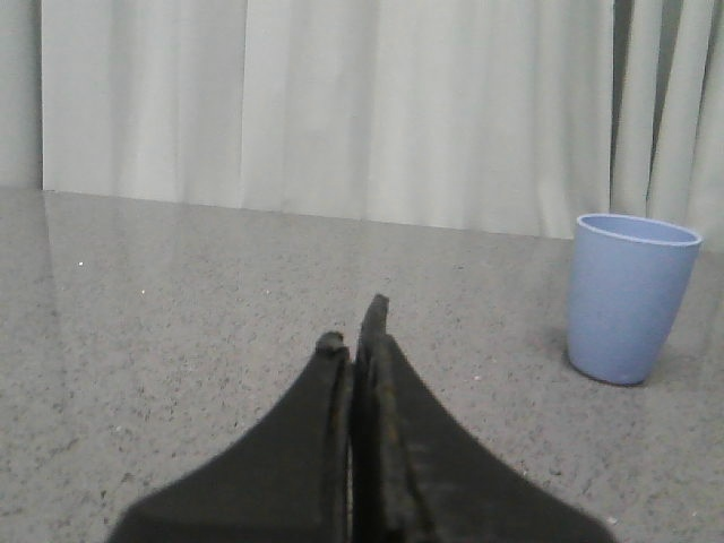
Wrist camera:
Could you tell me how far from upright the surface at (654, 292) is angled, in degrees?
8
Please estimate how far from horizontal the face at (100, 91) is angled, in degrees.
88
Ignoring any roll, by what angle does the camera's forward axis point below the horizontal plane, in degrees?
19
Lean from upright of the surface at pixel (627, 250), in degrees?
4
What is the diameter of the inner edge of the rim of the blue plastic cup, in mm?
75
